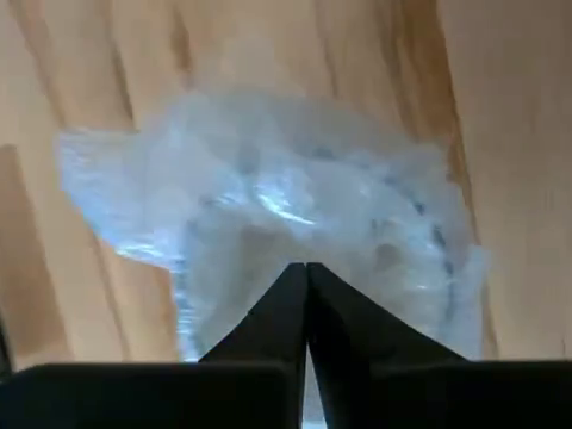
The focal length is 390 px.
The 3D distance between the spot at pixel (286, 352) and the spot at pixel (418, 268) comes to 0.17 m.
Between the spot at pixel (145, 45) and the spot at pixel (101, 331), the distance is 0.18 m.
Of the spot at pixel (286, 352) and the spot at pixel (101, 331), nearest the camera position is the spot at pixel (286, 352).
